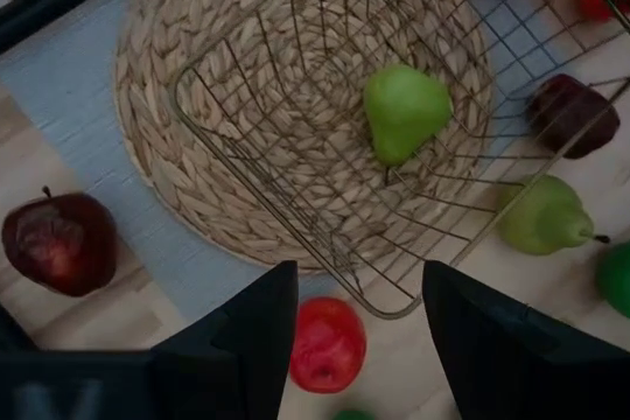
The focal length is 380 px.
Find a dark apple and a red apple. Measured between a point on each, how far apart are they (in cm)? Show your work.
Dark apple: pixel (60, 238), depth ≈ 28.9 cm
Red apple: pixel (328, 343), depth ≈ 31.8 cm
Gap across the image ≈ 22.6 cm
Depth gap = 31.8 - 28.9 = 2.9 cm
Total distance = sqrt(gap across the image^2 + depth gap^2) = sqrt(22.6^2 + 2.9^2) = 22.8 cm
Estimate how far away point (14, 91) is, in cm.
34.7
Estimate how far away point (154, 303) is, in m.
0.367
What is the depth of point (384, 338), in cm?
39.7
